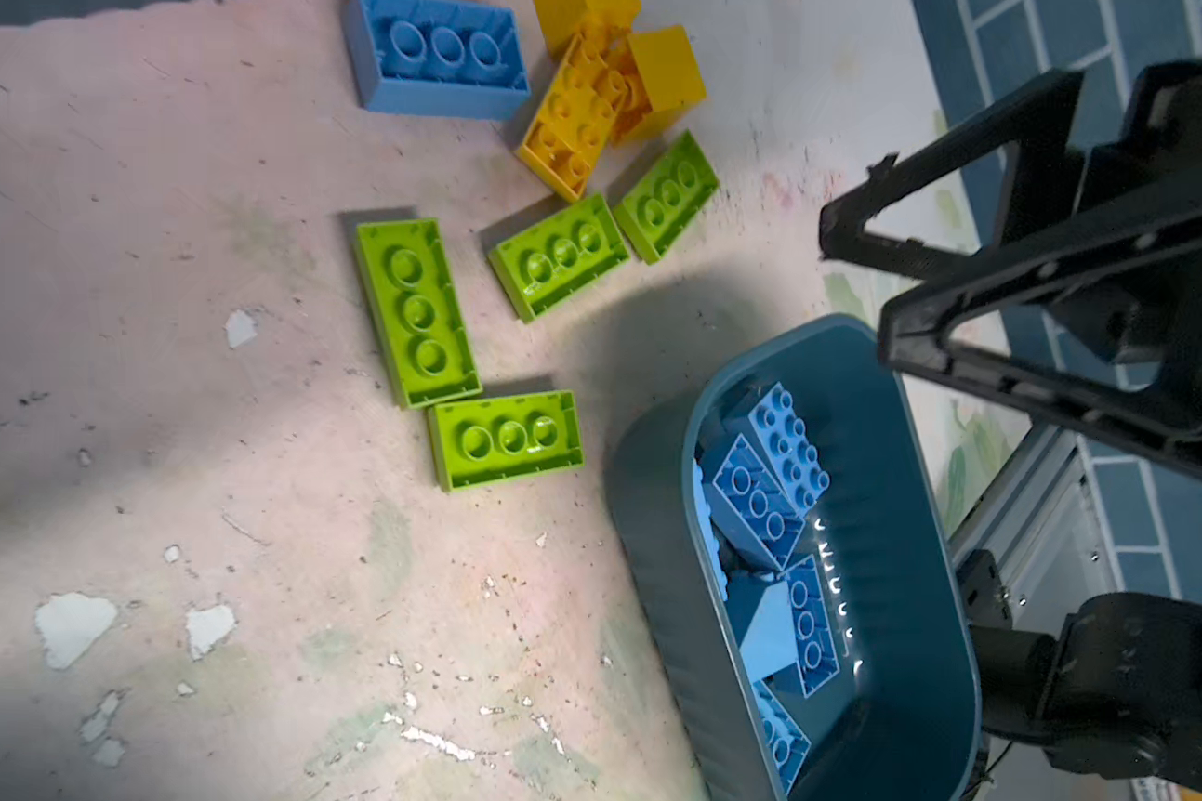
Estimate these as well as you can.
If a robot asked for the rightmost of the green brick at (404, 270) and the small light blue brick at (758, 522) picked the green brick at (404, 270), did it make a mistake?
yes

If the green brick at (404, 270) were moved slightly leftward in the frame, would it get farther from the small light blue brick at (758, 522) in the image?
yes

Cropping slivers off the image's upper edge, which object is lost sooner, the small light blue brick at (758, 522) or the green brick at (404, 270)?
the green brick

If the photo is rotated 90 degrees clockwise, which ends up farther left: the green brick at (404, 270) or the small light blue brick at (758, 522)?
the small light blue brick

